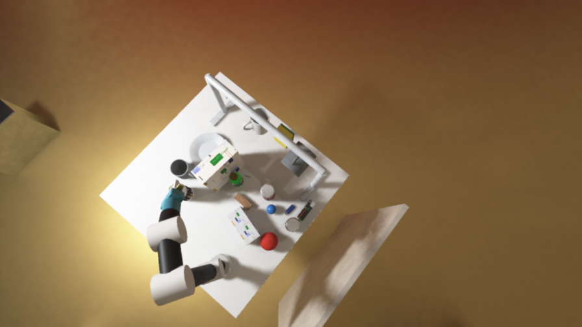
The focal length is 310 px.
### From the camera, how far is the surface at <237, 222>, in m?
1.16 m

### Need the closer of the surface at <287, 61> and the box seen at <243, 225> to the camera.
the box seen at <243, 225>

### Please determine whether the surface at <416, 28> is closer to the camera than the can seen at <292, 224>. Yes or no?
no

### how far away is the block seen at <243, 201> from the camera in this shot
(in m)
1.23 m

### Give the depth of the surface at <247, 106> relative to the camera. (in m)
1.00 m

